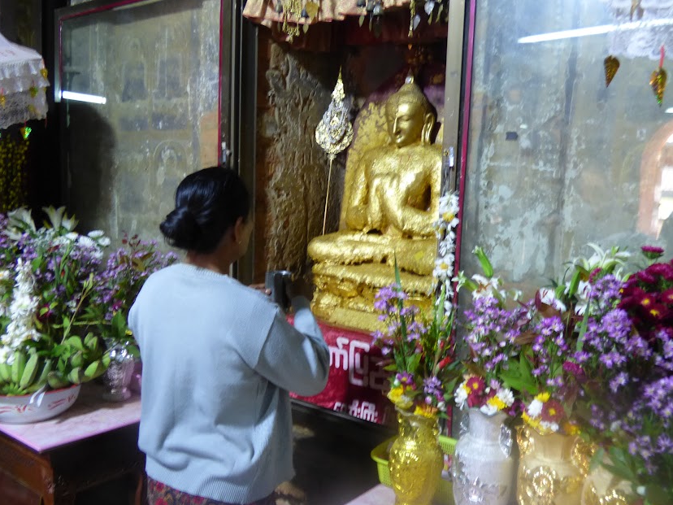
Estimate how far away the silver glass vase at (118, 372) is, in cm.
233.0
